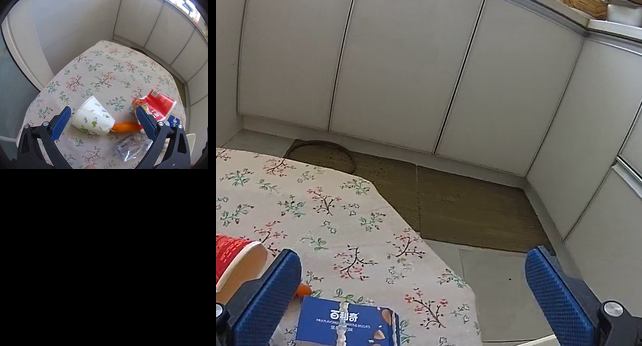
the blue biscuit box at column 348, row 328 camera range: 23 cm
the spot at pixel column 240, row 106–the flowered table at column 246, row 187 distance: 75 cm
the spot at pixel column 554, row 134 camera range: 97 cm
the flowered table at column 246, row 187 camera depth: 35 cm
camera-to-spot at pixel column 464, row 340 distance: 27 cm
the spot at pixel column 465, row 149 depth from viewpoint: 105 cm
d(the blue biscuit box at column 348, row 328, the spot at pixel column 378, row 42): 82 cm
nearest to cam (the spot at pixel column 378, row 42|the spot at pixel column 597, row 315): the spot at pixel column 597, row 315
